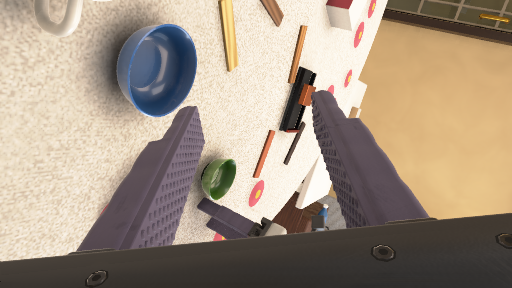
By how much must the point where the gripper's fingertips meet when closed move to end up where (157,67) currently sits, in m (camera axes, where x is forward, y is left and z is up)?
(0.246, 0.125, 0.082)

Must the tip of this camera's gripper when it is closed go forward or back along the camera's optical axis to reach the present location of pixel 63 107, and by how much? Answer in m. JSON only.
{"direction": "forward", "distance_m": 0.163}

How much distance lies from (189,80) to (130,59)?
10.6 cm

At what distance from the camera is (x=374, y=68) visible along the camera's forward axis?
3.711m

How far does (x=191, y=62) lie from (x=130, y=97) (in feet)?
0.343

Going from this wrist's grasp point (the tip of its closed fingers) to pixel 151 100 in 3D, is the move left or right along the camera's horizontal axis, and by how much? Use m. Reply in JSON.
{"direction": "left", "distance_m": 0.132}

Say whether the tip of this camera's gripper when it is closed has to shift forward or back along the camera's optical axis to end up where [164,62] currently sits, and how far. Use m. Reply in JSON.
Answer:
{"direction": "forward", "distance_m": 0.250}

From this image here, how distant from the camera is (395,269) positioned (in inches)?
2.61

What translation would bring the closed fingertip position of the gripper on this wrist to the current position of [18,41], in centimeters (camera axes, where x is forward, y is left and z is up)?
(10.5, 20.8, 7.5)

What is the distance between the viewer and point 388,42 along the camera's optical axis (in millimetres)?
3638

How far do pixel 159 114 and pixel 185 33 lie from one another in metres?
0.101

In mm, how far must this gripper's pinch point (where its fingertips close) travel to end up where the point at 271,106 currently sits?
594

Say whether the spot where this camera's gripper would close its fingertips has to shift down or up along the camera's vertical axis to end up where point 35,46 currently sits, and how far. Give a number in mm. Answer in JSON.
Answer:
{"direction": "up", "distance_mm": 74}

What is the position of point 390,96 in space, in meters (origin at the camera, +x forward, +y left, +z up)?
(3.649, -1.375, 0.486)

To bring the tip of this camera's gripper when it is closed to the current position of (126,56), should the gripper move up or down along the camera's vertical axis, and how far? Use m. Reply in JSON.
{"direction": "up", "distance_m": 0.076}

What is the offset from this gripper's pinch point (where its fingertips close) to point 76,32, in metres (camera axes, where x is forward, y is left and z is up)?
(0.147, 0.178, 0.096)

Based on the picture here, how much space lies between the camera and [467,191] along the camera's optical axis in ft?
11.041

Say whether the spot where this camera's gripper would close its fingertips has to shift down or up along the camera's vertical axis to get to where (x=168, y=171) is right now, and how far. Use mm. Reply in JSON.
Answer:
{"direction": "down", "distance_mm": 26}

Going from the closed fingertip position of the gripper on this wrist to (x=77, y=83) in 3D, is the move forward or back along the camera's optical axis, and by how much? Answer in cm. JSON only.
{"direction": "forward", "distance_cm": 16.7}

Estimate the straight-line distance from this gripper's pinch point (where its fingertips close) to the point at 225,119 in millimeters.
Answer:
447
